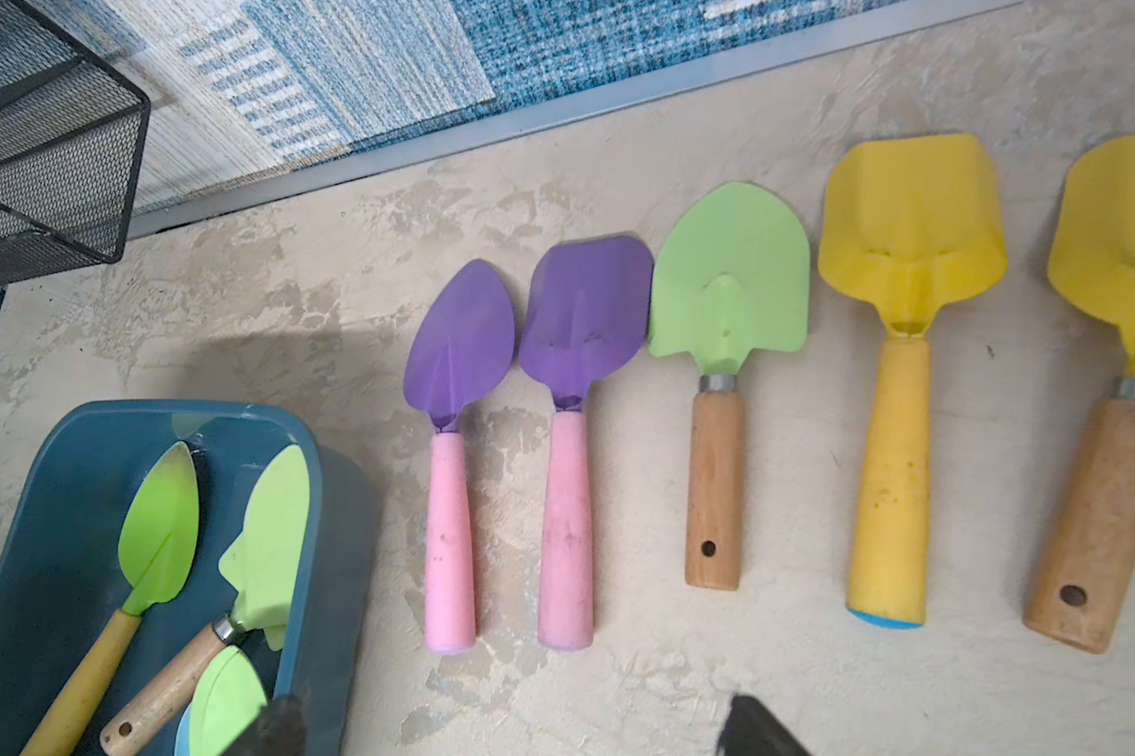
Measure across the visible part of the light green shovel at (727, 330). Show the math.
Actual size ≈ 19.2 cm
Edges: (715, 587), (735, 183)
Apparent size = √((735 - 715)² + (587 - 183)²) = 404 px
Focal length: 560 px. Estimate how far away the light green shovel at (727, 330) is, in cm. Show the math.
Depth = focal length · actual size / apparent size = 560 · 19.2 / 404 = 26.6 cm
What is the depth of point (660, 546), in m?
0.263
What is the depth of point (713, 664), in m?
0.241
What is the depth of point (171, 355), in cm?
45.1
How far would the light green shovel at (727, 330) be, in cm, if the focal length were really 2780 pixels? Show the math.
Depth = focal length · actual size / apparent size = 2780 · 19.2 / 404 = 132.1 cm
